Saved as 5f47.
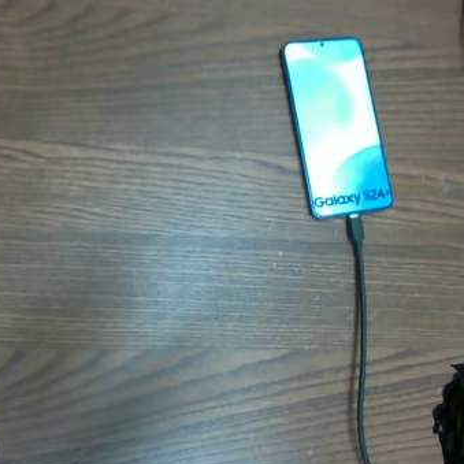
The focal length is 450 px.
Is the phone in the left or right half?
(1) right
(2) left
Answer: (1)
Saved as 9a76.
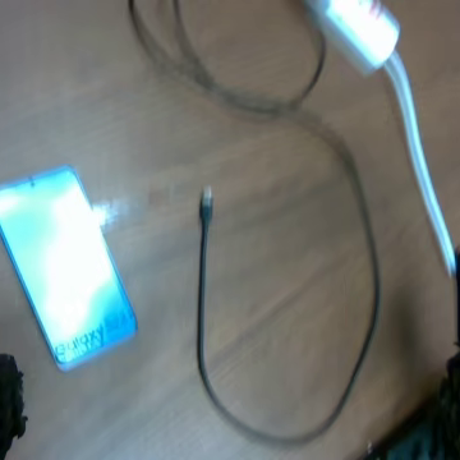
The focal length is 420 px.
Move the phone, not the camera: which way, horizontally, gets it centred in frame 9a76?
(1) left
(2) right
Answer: (2)
